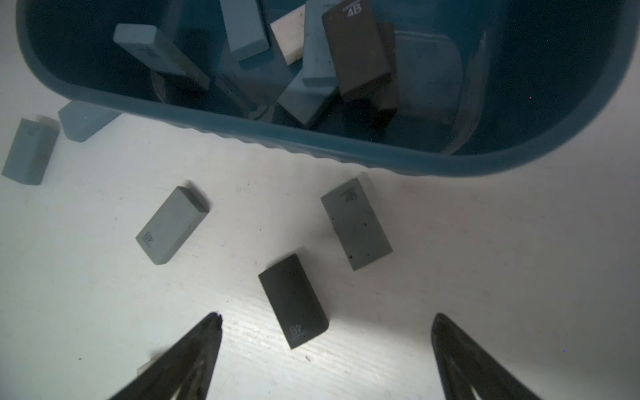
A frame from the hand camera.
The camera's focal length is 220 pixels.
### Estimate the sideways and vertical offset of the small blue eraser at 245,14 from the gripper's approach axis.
Left: 53 millimetres; up: 124 millimetres.

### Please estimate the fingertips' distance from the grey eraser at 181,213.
115 millimetres.

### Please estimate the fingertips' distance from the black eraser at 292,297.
41 millimetres.

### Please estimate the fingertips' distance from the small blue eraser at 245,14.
181 millimetres.

